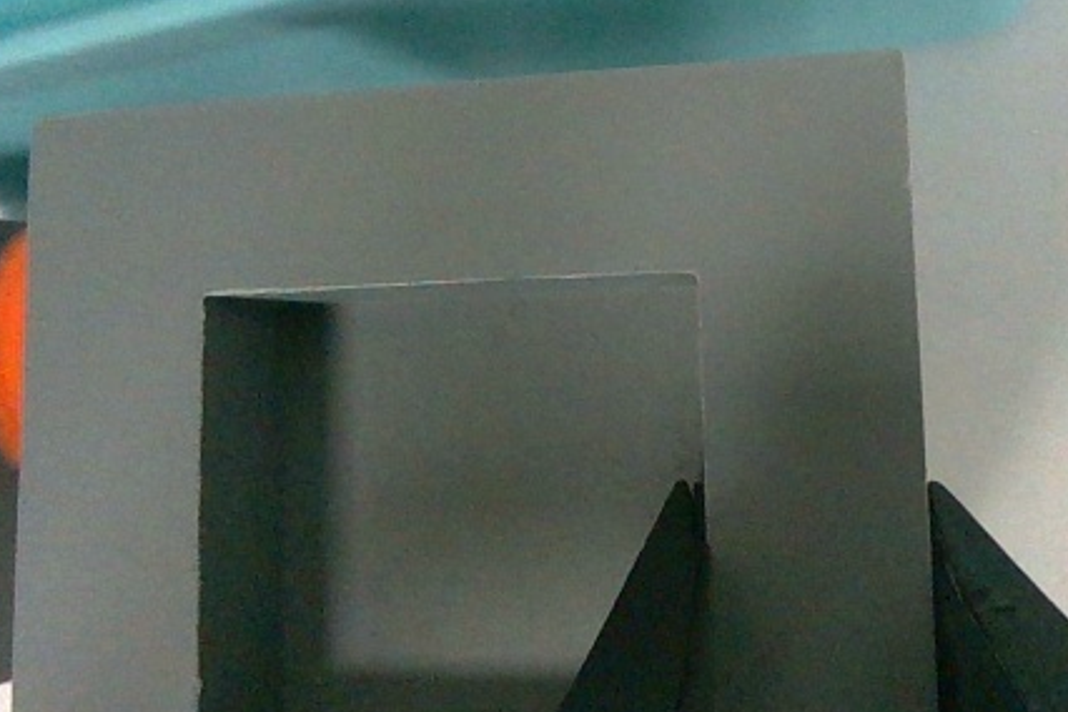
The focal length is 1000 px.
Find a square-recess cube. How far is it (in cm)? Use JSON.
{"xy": [387, 359], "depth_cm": 11.0}
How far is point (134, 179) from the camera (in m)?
0.099
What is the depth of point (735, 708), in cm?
8.6
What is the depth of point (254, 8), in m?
0.129
